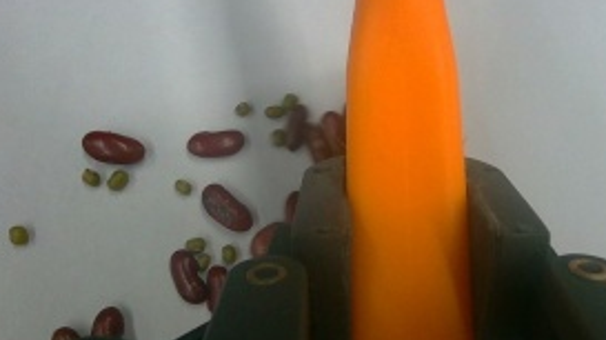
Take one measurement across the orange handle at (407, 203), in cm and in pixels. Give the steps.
True size ≈ 2.0 cm
Opposite edges: (351, 205), (464, 202)
Size in pixels = √((464 - 351)² + (205 - 202)²) = 113 px
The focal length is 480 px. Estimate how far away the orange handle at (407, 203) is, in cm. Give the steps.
Depth = focal length · true size / size in pixels = 480 · 2.0 / 113 = 8.5 cm
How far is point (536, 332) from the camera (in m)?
0.08
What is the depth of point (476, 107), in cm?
17.0
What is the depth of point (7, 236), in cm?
12.9
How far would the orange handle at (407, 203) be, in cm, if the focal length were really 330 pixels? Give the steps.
Depth = focal length · true size / size in pixels = 330 · 2.0 / 113 = 5.8 cm
